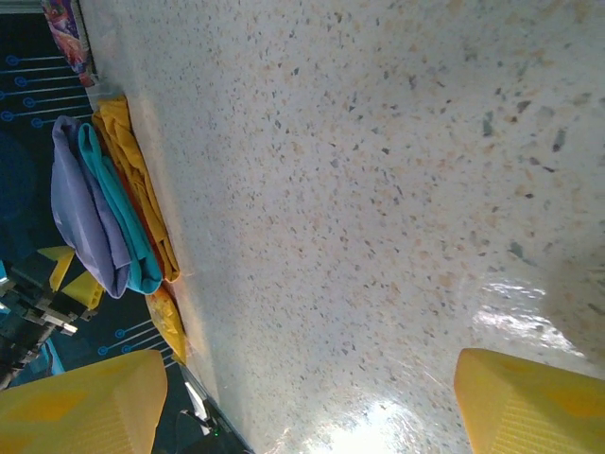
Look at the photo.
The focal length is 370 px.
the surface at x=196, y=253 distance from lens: 37 centimeters
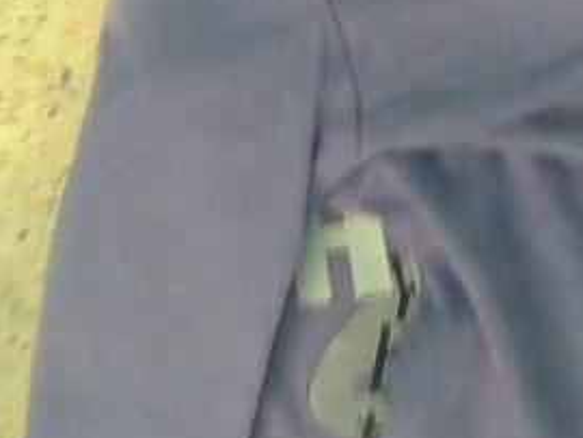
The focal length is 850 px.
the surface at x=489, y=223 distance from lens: 22 centimeters
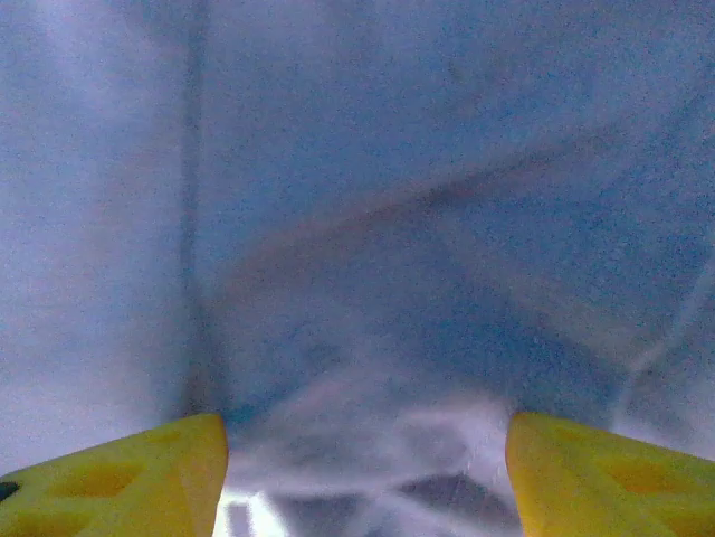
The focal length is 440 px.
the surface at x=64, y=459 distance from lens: 7 centimeters
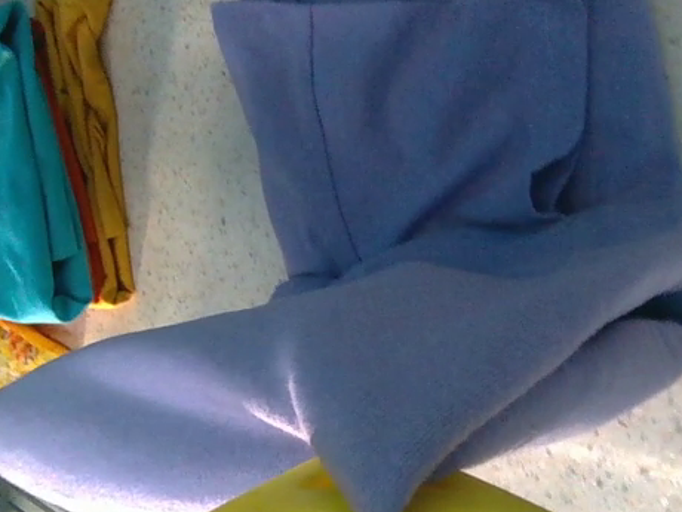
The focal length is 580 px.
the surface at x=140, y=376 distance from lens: 16 centimeters
